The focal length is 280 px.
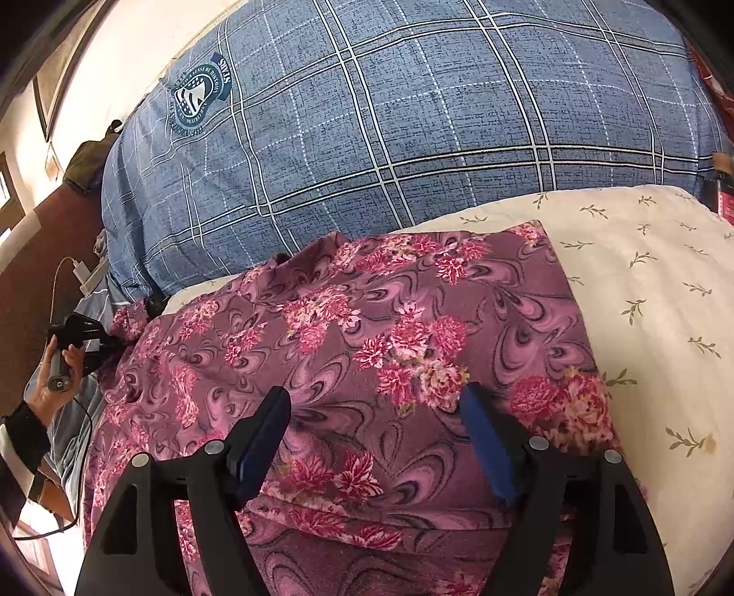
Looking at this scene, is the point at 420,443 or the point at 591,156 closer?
the point at 420,443

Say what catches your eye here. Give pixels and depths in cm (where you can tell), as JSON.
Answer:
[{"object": "cream sprig-printed sheet", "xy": [652, 298]}, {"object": "blue plaid pillow", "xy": [413, 115], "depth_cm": 21.6}, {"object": "purple floral garment", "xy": [390, 349], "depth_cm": 14.2}]

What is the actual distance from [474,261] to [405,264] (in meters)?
0.049

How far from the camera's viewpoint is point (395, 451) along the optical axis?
103 mm

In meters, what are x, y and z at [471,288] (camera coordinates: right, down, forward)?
(0.055, -0.014, 0.150)

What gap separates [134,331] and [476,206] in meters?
0.595

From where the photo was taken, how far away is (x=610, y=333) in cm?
10.1

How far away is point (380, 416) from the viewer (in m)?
0.117

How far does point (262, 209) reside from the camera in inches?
12.29

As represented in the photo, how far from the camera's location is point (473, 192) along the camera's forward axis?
23.8cm

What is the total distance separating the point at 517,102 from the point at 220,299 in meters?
0.341

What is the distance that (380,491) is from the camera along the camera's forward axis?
0.093 m

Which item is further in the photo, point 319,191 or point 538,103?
point 319,191

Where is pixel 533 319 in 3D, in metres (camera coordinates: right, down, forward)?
(0.079, 0.004, 0.121)

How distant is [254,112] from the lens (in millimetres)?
257

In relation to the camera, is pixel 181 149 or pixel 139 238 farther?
pixel 139 238

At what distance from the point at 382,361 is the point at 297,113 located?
11.18 inches

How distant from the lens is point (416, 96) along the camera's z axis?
0.206 meters
